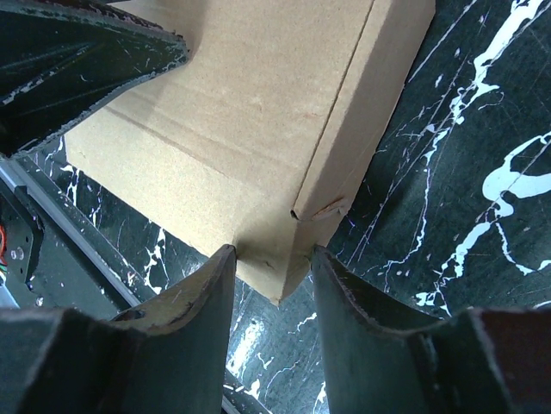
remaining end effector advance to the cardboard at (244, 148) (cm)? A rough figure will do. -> 2cm
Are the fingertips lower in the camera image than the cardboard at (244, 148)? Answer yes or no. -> yes
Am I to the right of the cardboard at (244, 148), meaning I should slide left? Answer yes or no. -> yes
